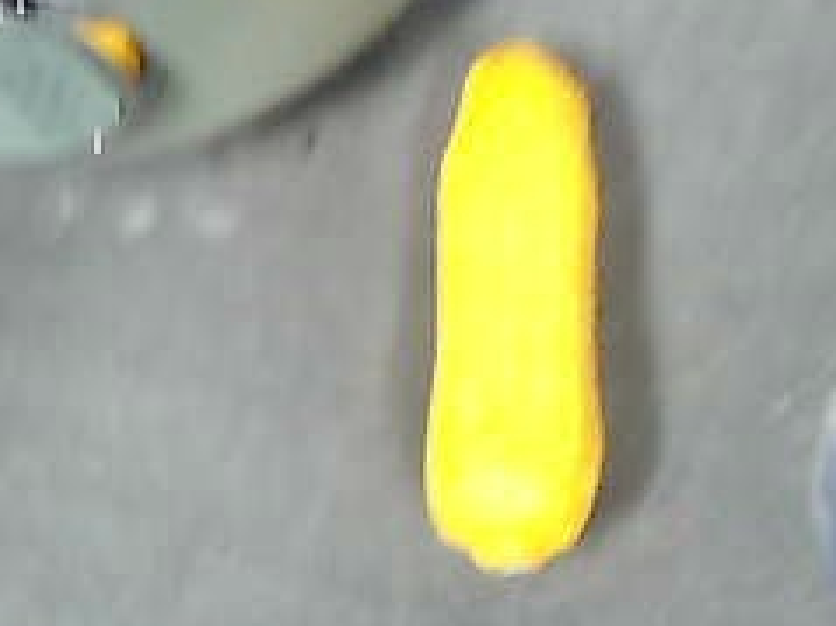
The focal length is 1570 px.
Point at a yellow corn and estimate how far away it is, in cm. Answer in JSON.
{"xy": [515, 435], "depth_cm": 35.7}
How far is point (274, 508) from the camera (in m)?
0.407
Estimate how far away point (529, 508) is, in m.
0.353
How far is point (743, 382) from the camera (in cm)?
38.5
